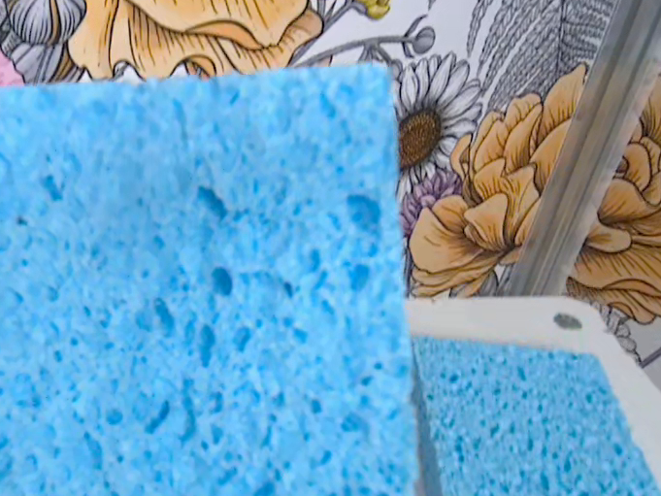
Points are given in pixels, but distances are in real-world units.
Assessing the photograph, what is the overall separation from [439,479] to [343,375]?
170mm

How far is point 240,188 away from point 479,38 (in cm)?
58.3

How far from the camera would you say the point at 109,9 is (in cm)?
43.3

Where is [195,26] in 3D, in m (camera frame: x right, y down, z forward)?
(-0.099, -0.145, 0.475)

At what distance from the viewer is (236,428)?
82 millimetres

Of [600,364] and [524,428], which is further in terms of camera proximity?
[600,364]

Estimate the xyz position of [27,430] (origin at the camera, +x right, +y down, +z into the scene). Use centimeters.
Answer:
(-3.8, 2.1, 7.5)

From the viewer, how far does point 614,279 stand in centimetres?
79.0

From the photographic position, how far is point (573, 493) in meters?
0.25

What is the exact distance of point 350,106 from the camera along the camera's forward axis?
3.66 inches

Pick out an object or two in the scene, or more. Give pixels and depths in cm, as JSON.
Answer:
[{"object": "blue sponge", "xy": [140, 406], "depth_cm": 7.9}]

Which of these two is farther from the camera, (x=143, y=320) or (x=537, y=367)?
(x=537, y=367)

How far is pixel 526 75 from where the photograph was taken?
69.0 centimetres

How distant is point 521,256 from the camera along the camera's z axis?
2.749 ft

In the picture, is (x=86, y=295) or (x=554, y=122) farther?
(x=554, y=122)

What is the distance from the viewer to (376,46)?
0.57 m

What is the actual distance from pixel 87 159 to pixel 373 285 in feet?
0.13

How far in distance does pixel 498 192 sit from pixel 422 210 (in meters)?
0.10
